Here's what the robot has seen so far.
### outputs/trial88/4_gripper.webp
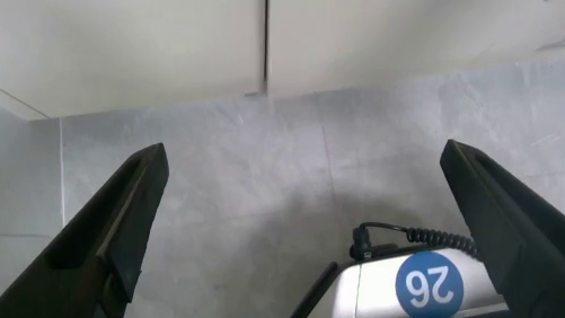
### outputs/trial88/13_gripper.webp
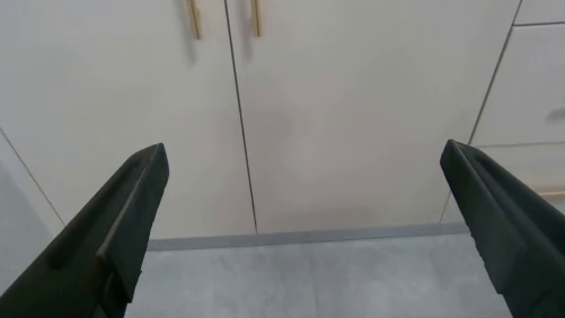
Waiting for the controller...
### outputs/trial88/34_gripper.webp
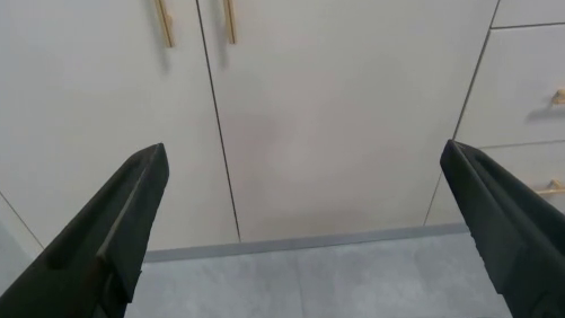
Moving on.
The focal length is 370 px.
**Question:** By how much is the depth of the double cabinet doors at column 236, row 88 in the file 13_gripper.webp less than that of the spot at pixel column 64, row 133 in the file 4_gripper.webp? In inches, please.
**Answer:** 7.0 in

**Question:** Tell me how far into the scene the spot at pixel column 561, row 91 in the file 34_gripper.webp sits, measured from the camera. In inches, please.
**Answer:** 24.0 in

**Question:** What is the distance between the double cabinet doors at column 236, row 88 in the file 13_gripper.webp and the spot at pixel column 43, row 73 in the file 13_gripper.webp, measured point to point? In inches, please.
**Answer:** 10.9 in

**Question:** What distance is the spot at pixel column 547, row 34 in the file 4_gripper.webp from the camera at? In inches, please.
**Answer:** 27.1 in

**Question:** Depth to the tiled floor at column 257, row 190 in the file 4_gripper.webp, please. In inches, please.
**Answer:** 29.6 in

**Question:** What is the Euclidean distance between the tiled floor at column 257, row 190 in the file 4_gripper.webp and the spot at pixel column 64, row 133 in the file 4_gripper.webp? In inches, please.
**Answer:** 16.0 in

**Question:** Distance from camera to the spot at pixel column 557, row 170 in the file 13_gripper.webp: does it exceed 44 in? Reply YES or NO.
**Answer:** NO

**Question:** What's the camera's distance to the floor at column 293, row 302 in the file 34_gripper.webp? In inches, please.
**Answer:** 30.4 in

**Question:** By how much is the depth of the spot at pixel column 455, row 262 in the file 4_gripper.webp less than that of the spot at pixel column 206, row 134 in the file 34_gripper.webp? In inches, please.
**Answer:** 3.0 in

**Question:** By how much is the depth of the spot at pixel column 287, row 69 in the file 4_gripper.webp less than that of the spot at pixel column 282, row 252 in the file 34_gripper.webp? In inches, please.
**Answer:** 9.1 in

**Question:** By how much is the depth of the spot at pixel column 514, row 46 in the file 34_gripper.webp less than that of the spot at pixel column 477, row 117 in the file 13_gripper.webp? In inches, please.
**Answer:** 3.3 in

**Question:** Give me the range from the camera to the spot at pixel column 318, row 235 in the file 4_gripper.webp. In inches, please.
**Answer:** 29.0 in

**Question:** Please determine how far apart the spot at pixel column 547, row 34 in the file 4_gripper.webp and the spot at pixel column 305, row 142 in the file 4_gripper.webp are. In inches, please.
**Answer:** 19.4 in

